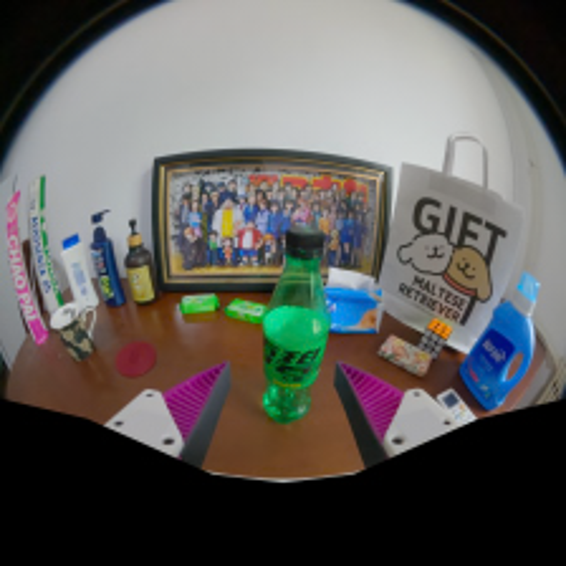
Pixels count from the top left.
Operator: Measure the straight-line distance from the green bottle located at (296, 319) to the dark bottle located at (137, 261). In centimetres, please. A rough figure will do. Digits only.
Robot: 43
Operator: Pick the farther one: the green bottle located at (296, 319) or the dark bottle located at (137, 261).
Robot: dark bottle
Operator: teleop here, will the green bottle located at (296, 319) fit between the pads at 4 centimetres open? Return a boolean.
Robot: false
